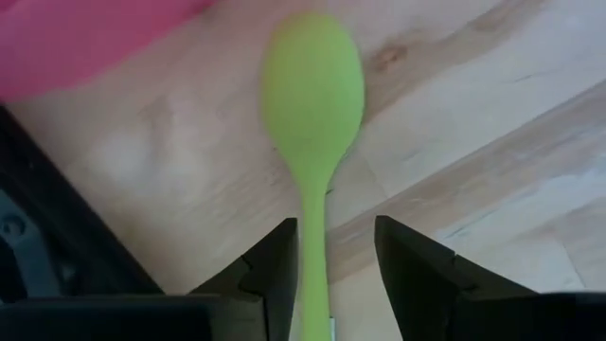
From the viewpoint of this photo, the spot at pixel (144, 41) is 134mm away.
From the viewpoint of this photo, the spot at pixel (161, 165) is 152mm away.
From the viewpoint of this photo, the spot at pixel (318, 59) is 124mm away.
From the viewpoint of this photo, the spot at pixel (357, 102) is 128mm away.
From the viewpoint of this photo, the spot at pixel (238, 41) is 131mm away.
